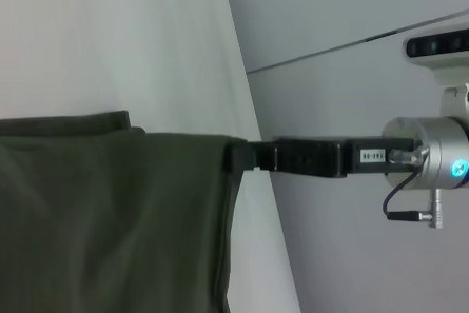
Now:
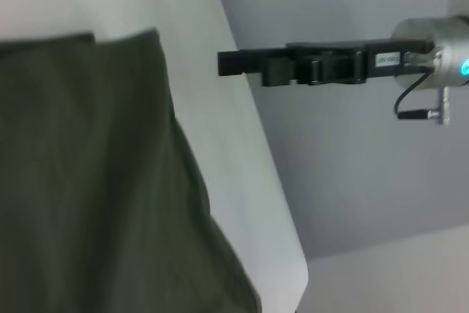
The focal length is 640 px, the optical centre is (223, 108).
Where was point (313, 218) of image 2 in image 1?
[320, 307]
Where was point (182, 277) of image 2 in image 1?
out of view
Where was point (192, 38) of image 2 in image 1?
[217, 117]
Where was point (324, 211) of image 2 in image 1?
[332, 301]
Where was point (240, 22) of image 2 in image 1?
[264, 104]
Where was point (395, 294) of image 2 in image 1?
out of view
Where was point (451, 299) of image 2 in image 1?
out of view
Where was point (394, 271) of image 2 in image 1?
out of view
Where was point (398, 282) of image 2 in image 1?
out of view
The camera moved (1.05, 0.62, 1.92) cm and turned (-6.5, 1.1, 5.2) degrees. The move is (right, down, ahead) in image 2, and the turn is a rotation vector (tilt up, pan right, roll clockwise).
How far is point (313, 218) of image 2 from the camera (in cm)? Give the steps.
Match in image 1: (320, 307)
Lens distortion: small
Without the rotation = (320, 307) rotated by (6.5, -1.1, -5.2) degrees = (319, 221)
Disparity in x = 319 - 313 = 6 px, too small to triangulate
Estimated depth ≈ 86.0 cm
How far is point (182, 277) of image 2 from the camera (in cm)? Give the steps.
Match in image 1: out of view, so can't triangulate
Estimated depth ≈ 38.0 cm
